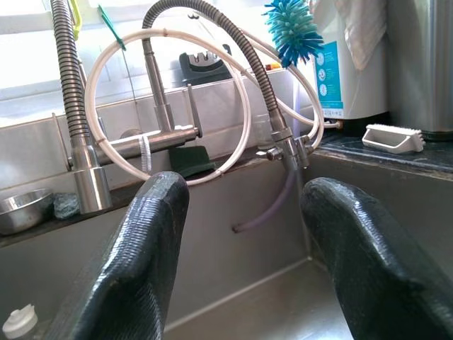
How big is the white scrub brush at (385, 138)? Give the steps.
True span ~ 7.9 cm
Edge pixels: (364, 135), (424, 144)
Apparent span = sqrt((424 - 364)**2 + (144 - 135)**2) = 61 px
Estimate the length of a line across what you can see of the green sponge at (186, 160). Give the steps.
True span ~ 6.0 cm
Edge pixels: (171, 165), (207, 154)
Apparent span = sqrt((207 - 171)**2 + (165 - 154)**2) = 38 px
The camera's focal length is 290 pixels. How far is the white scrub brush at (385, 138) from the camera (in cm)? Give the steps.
Depth = focal length * true span / apparent span = 290 * 7.9 / 61 = 37.6 cm
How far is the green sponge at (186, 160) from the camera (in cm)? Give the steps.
Depth = focal length * true span / apparent span = 290 * 6.0 / 38 = 45.8 cm
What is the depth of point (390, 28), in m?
0.383
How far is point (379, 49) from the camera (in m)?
0.400
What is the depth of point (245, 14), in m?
0.522
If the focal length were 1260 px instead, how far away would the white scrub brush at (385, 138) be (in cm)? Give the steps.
Depth = focal length * true span / apparent span = 1260 * 7.9 / 61 = 163.2 cm
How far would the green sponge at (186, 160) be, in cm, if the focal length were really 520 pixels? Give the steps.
Depth = focal length * true span / apparent span = 520 * 6.0 / 38 = 82.1 cm
